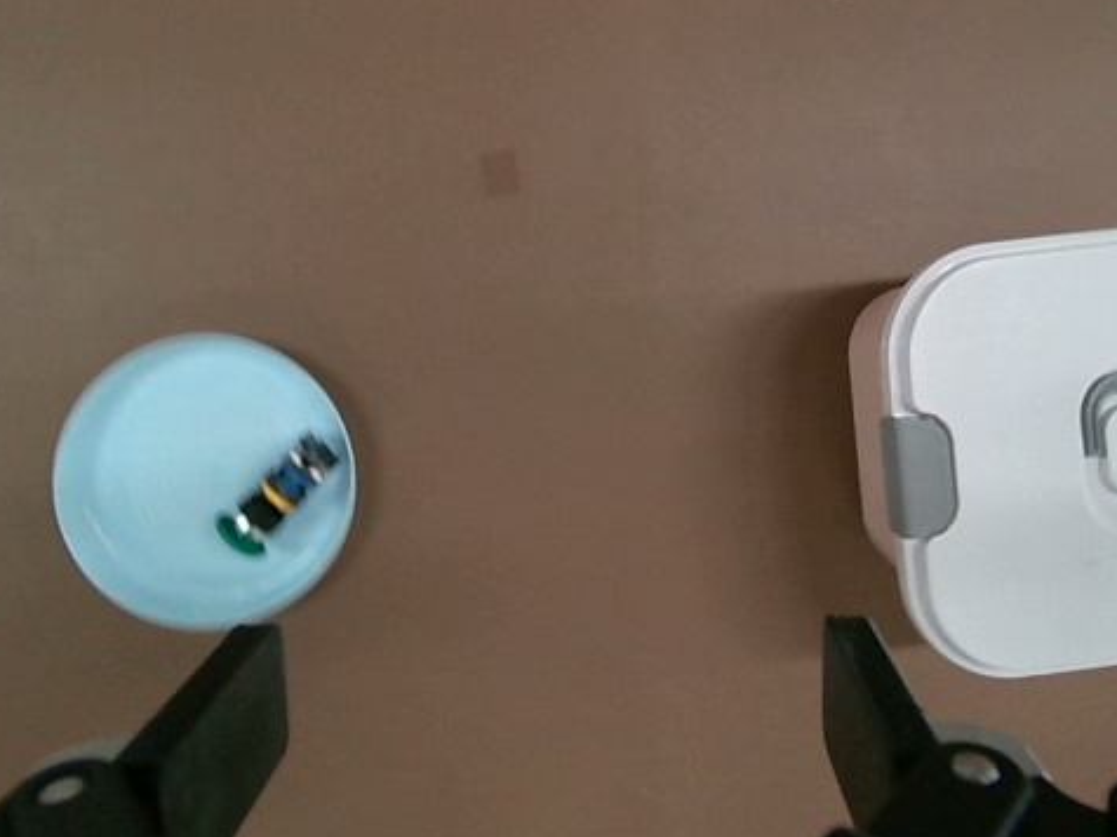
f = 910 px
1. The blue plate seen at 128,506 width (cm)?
18.8 cm
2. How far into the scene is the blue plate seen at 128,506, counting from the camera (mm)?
584 mm
